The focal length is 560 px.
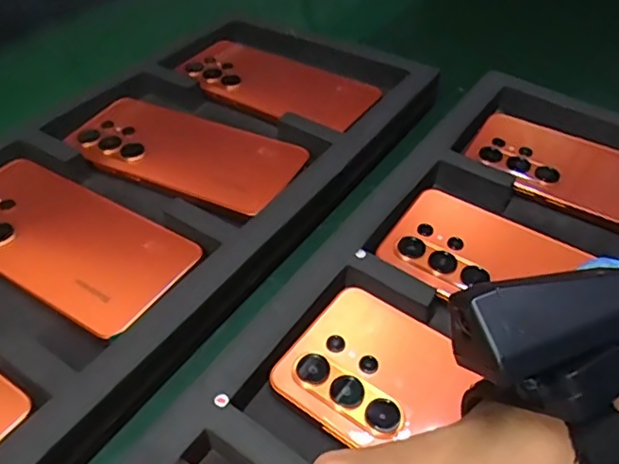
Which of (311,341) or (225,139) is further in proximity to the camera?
(225,139)

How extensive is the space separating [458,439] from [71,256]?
0.241 metres

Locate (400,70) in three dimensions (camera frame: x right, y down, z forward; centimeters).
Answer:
(7.3, -13.0, 45.0)

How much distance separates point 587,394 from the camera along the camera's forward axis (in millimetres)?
182

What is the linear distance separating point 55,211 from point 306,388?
0.665 ft

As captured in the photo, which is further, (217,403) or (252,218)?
(252,218)

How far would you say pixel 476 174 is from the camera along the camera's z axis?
36.8 centimetres

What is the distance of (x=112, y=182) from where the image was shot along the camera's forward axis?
38.2cm

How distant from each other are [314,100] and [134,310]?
0.238 m

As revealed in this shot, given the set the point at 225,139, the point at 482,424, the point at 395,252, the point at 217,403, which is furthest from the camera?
the point at 225,139

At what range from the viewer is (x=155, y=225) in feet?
1.128

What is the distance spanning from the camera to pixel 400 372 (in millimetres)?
279

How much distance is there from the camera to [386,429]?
25.5 centimetres

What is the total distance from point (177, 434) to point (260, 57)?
0.343 m

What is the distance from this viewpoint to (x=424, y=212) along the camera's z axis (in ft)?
1.163

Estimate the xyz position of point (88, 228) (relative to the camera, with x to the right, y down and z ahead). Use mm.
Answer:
(-137, -2, 347)

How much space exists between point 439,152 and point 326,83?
0.130 m

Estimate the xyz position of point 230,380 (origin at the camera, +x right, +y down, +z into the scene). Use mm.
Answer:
(-37, 69, 260)

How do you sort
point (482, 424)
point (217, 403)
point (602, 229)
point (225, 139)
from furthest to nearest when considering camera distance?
point (225, 139)
point (602, 229)
point (217, 403)
point (482, 424)

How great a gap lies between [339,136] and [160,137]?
0.429ft

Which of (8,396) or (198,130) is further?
(198,130)

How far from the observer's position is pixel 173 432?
24.4 centimetres

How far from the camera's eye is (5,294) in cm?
31.4
